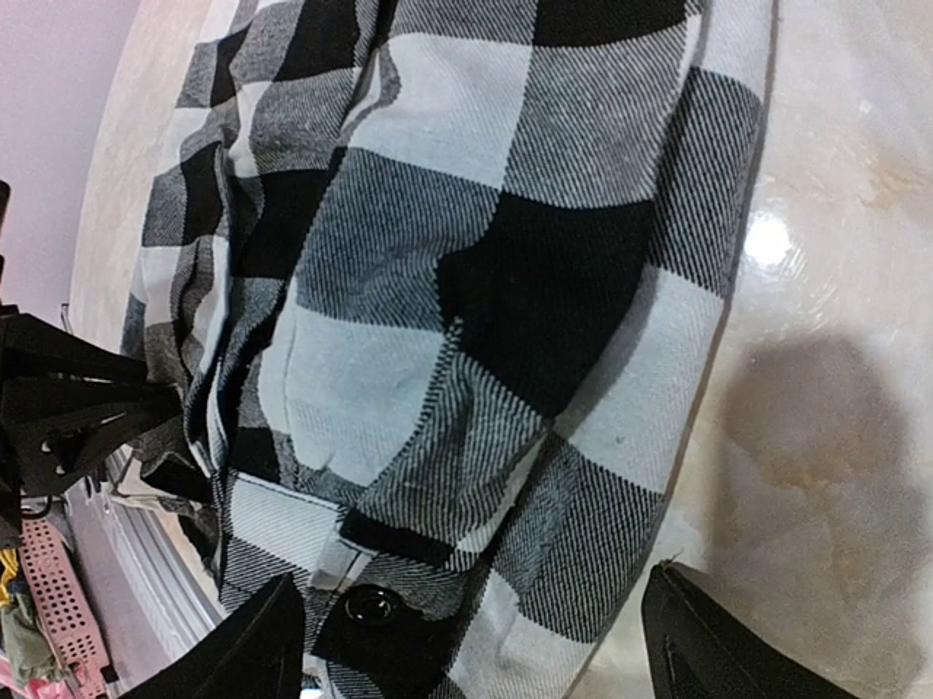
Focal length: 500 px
Prompt: Judging by the photo, is the black button left of the gripper fingertips or right of them?
1. left
2. right
Response: 1

Prompt: Does the straight-line distance between the gripper's fingertips and the cloth seen at (432, 284) exceed 3.5 cm?
1. Yes
2. No
Response: 1

Prompt: To head to the black button, should the cloth seen at (432, 284) move down or up in the image?
1. down
2. up
Response: 1

